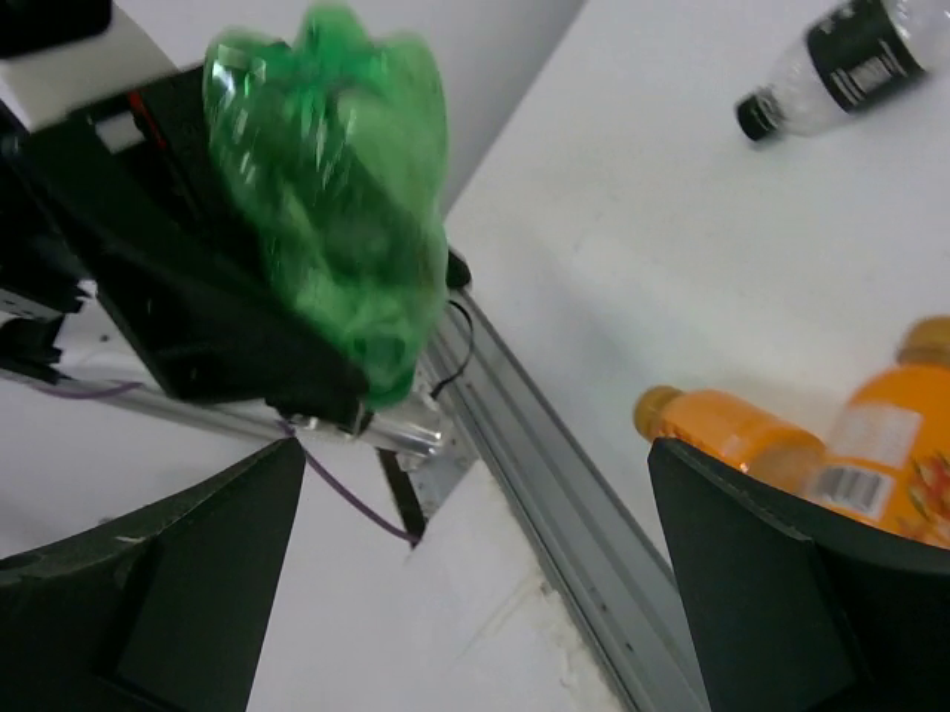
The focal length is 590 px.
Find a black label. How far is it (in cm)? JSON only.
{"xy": [858, 52], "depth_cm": 33.3}
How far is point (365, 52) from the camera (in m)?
0.142
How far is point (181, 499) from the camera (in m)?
0.103
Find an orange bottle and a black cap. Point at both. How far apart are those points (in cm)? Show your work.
Orange bottle: at (882, 475), depth ≈ 23.7 cm
Black cap: at (757, 125), depth ≈ 39.7 cm
Offset across the image ≈ 21.0 cm
Depth offset = 39.7 - 23.7 = 16.0 cm
Distance = √(offset across the image² + depth offset²) = √(21.0² + 16.0²) = 26.4 cm
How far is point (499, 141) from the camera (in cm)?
72.2
